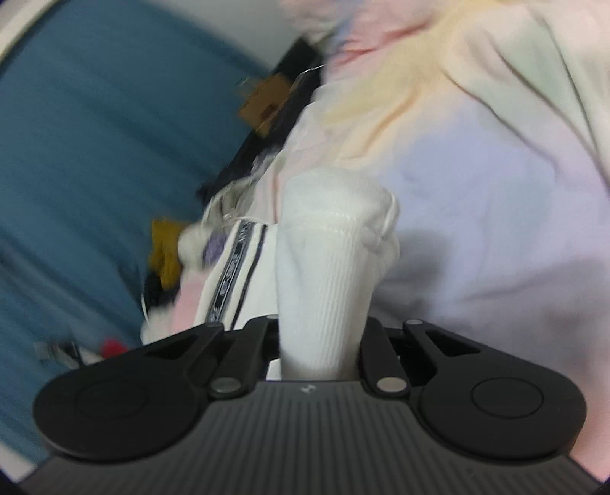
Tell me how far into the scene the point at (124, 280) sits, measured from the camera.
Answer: About 122 cm
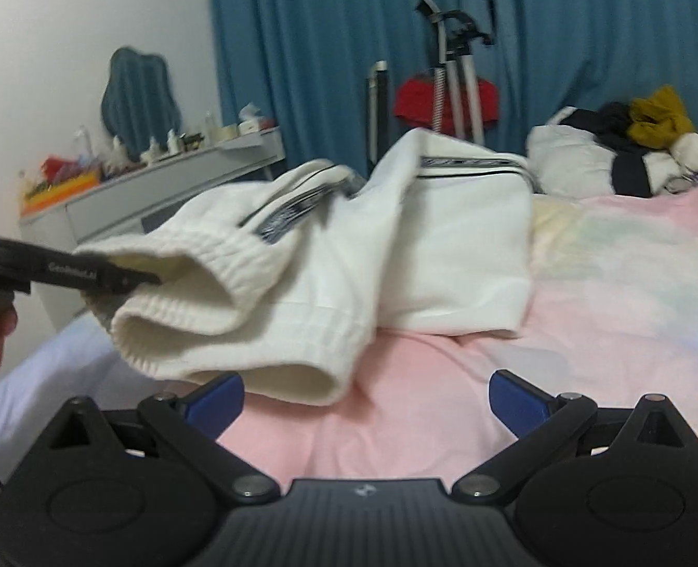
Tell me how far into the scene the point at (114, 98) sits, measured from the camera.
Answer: About 132 cm
